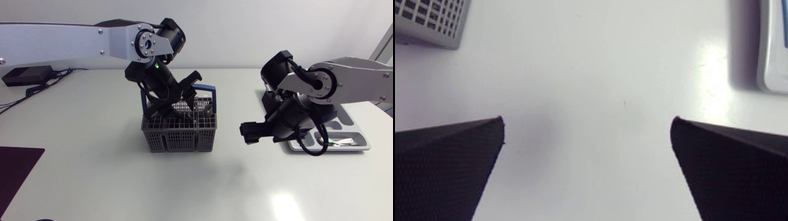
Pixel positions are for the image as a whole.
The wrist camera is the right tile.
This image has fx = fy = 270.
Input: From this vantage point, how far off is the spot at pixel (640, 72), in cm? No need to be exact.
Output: about 22 cm
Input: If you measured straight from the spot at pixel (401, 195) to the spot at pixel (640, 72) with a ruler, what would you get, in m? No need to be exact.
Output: about 0.20 m
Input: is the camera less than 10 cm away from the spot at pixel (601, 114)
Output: no
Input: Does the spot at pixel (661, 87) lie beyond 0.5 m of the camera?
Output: no
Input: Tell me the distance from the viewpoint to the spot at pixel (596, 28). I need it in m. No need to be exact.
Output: about 0.22 m
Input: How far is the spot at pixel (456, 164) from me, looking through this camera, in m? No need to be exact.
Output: about 0.07 m
